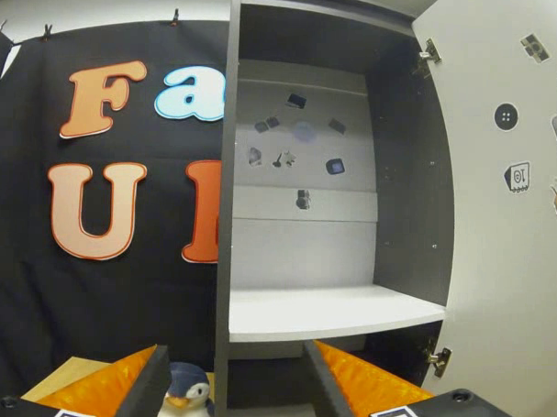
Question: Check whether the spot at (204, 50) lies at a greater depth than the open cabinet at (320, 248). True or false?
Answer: True.

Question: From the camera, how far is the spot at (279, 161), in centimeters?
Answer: 64.7 cm.

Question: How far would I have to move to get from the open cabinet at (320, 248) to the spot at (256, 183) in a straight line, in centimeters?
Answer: 21.5 cm.

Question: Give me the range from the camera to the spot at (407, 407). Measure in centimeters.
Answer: 7.1 cm.

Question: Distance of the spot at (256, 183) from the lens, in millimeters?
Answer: 629 mm.

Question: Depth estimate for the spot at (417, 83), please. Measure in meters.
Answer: 0.504 m.

